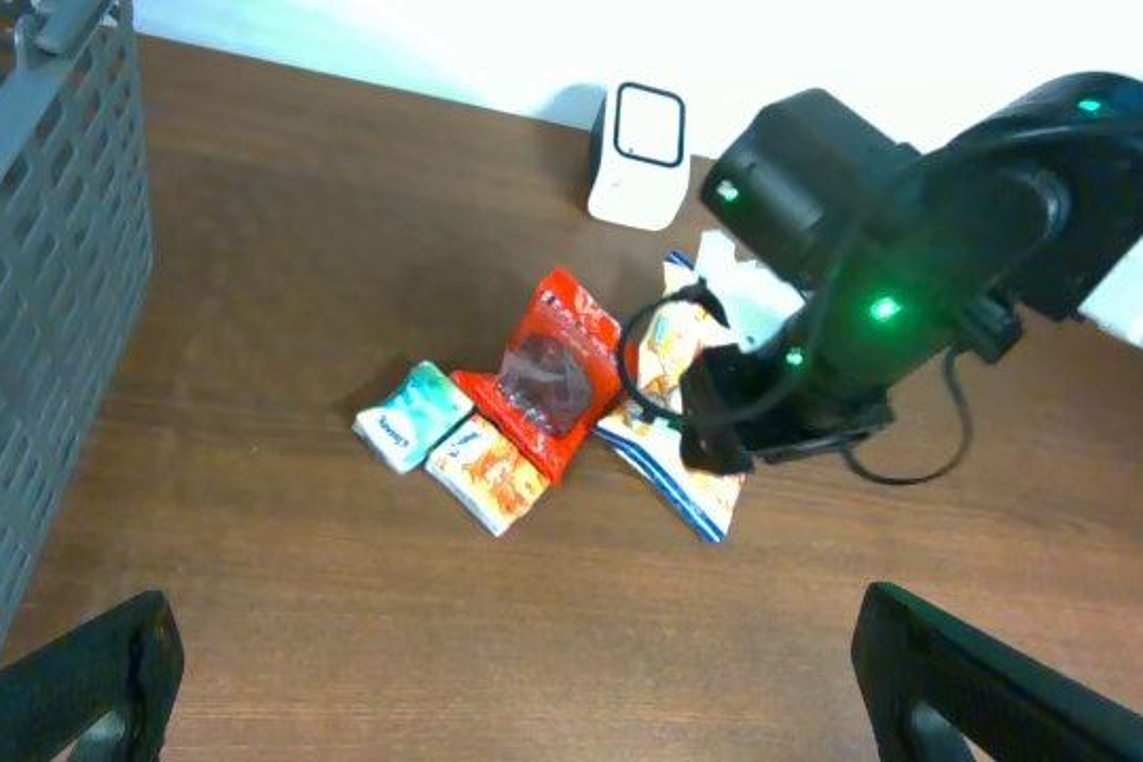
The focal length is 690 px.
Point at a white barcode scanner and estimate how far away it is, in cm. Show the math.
Position in the image: (640, 161)
Opposite edges: (637, 227), (642, 85)
Size in the image = sqrt((642 - 637)**2 + (227 - 85)**2) = 142 px
True size ~ 13.5 cm
Depth = focal length * true size / size in the image = 690 * 13.5 / 142 = 65.6 cm
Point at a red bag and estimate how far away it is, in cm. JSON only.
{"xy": [551, 392], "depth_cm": 52.4}
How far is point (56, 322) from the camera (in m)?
0.33
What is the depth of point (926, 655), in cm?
8.0
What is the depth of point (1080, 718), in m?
0.06
